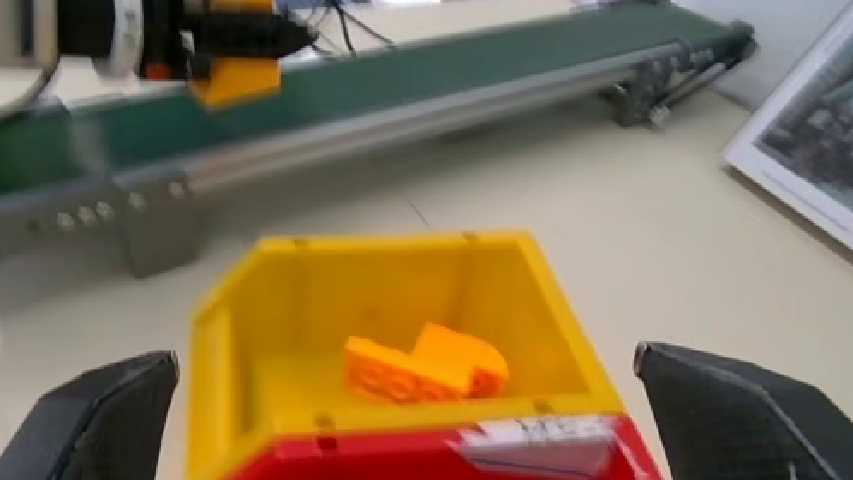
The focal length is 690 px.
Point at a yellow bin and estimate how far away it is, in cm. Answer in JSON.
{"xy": [271, 330], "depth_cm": 37.5}
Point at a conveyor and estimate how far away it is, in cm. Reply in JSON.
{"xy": [122, 167], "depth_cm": 38.0}
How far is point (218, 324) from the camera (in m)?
0.341
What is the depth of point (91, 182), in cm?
36.5
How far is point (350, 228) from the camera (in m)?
0.484
